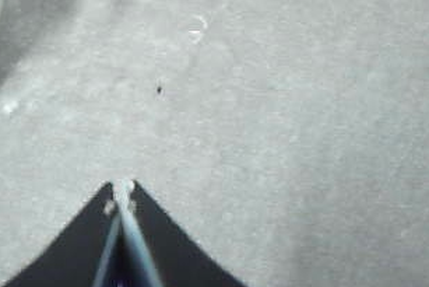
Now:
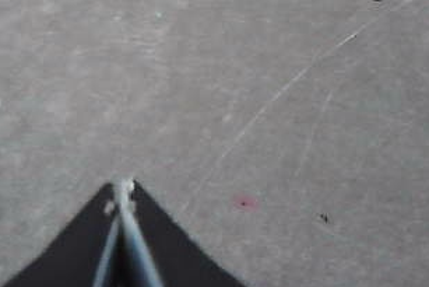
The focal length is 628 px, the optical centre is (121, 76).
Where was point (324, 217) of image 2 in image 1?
out of view
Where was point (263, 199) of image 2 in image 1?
out of view
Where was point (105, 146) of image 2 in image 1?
[314, 90]
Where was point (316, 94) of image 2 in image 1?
out of view
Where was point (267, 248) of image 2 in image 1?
out of view
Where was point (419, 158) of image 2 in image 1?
out of view
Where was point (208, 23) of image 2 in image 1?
out of view
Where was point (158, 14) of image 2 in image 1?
out of view
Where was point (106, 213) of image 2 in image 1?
on the gripper
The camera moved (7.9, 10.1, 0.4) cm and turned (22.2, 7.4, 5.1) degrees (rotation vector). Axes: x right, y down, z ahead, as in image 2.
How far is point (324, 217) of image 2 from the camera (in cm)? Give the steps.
In image 1: out of view, so can't triangulate
Depth ≈ 29.4 cm
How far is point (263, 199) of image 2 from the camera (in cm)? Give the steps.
In image 1: out of view, so can't triangulate
Depth ≈ 30.4 cm
